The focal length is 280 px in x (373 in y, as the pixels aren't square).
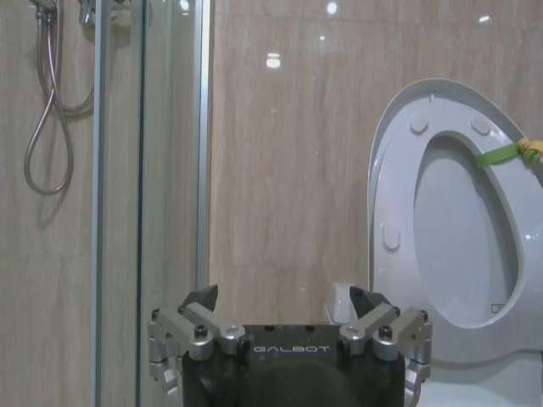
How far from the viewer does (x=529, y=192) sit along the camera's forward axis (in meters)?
0.57

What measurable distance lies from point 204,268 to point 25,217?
1.934 feet

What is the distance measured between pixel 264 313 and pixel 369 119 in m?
0.59

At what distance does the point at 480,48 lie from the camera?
90.6 cm

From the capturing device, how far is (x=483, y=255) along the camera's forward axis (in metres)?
0.61

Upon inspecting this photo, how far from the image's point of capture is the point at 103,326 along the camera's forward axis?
1.440 ft

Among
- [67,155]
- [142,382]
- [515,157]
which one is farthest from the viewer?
[67,155]

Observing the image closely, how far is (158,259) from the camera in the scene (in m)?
0.61

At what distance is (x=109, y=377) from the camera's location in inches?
18.11

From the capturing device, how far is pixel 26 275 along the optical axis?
2.948 feet

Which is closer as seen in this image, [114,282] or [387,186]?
[114,282]

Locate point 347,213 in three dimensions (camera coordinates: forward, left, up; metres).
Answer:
(0.896, -0.239, -0.011)

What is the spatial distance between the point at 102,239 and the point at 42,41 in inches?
31.21

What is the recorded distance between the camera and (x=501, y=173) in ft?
1.91

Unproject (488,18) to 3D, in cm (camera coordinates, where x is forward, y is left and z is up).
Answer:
(90.9, -71.4, 47.7)

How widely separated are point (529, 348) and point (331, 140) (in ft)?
1.99

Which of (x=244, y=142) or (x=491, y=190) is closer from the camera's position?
(x=491, y=190)

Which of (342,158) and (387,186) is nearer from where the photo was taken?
(387,186)

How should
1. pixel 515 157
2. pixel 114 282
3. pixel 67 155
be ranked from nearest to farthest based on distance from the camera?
pixel 114 282 < pixel 515 157 < pixel 67 155

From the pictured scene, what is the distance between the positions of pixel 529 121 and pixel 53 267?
159.1 centimetres

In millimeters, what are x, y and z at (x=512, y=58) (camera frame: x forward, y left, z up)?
(900, -788, 371)

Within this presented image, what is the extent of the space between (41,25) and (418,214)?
1177mm

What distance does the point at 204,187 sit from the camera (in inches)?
35.29
